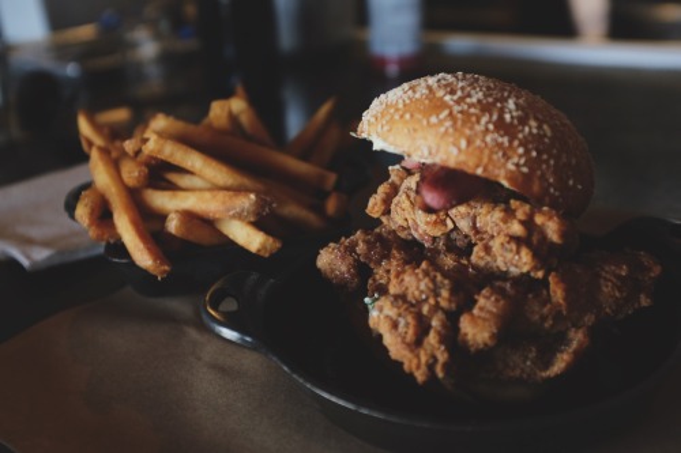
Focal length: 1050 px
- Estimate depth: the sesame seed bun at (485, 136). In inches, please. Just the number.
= 18.7
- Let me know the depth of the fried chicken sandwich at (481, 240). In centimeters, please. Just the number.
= 48.7
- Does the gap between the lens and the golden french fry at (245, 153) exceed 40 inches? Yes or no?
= no
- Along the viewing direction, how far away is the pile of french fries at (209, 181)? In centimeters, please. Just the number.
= 58.3
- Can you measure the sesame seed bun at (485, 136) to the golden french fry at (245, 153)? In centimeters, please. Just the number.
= 18.2
